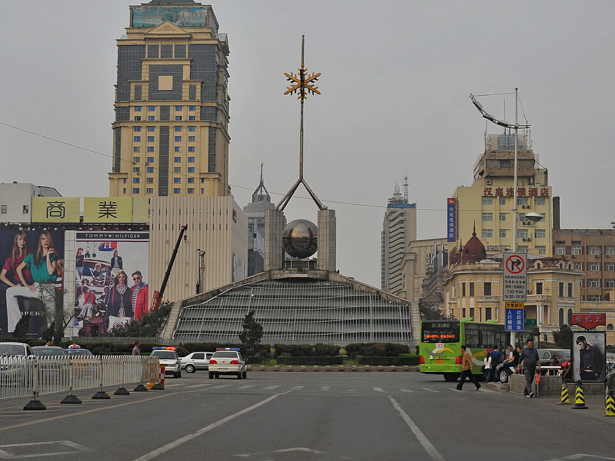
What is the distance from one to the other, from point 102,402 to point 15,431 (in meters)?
7.83

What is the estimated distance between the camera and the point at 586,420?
64.1 feet

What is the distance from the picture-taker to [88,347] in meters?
68.1

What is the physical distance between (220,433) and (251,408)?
6.72m

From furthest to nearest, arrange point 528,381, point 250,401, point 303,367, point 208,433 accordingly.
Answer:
point 303,367, point 528,381, point 250,401, point 208,433

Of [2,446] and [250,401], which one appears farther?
[250,401]

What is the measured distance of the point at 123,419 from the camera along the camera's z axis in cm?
1686

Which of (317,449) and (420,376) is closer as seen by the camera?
(317,449)

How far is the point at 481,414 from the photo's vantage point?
788 inches

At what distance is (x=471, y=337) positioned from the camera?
148 feet

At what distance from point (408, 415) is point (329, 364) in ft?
150

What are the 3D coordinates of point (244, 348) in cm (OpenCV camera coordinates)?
(-492, 923, 6849)

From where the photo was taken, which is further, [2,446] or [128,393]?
[128,393]

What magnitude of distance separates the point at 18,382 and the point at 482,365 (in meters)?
29.7

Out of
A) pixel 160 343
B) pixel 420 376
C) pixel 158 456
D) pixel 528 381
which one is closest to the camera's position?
pixel 158 456

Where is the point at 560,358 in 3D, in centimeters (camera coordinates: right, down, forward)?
(1063, 538, 3718)

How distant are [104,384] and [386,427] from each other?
45.3ft

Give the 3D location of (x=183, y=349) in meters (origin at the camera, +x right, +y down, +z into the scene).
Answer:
(-9.48, 9.04, 66.60)

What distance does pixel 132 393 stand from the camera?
27016 mm

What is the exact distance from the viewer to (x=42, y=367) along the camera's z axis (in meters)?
22.3

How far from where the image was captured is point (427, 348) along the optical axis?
4531cm

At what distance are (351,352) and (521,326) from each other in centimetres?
3563

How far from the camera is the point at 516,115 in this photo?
41856mm
